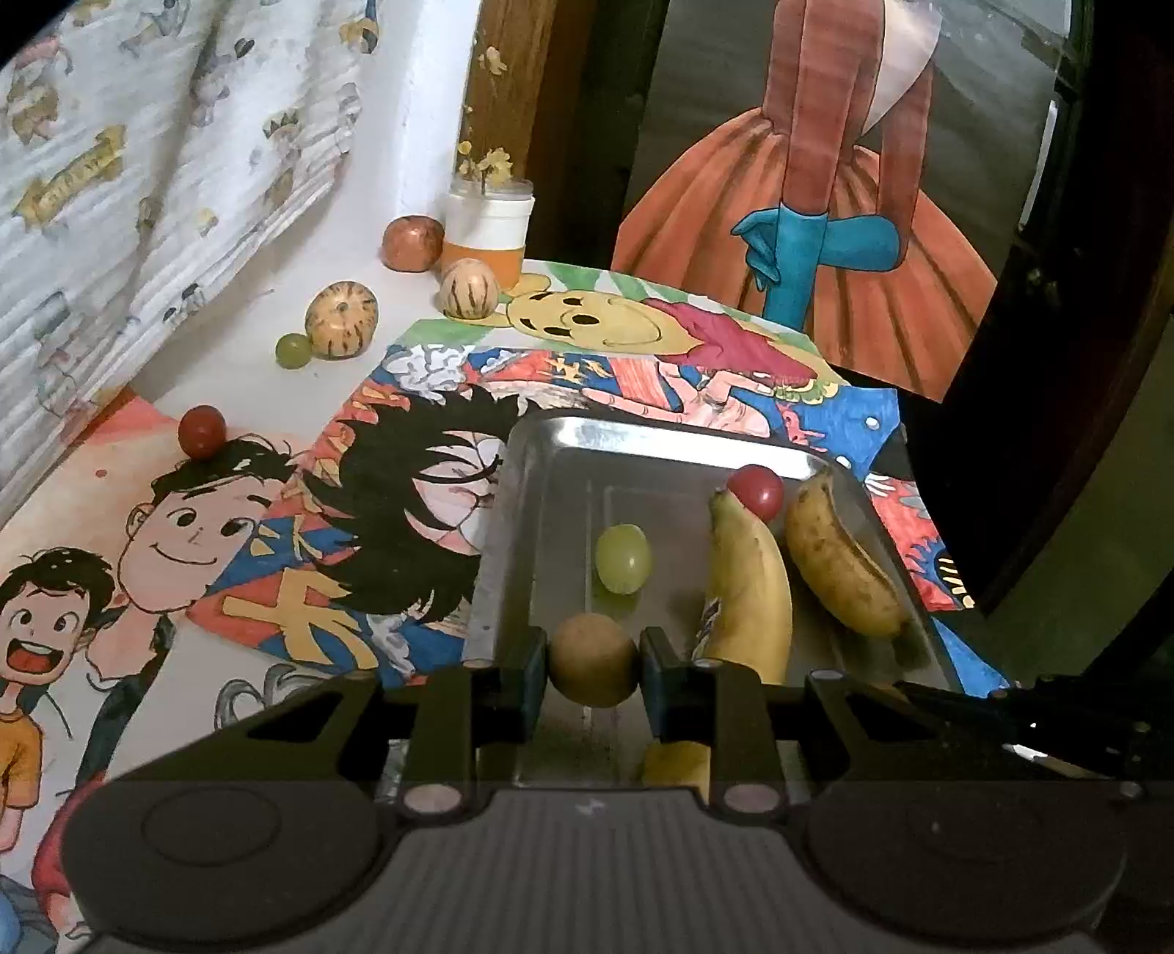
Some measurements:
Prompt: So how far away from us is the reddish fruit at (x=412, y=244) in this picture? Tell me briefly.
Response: Roughly 47.1 centimeters from the viewpoint.

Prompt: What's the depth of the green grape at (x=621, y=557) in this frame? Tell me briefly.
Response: Estimated at 21.5 centimeters.

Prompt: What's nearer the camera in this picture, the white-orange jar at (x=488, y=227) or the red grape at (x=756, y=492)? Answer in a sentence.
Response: The red grape is closest.

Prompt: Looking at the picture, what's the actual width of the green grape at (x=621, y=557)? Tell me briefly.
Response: About 2.3 centimeters.

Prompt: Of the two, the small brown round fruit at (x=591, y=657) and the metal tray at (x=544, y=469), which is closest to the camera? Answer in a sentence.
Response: Pretty sure it's the small brown round fruit.

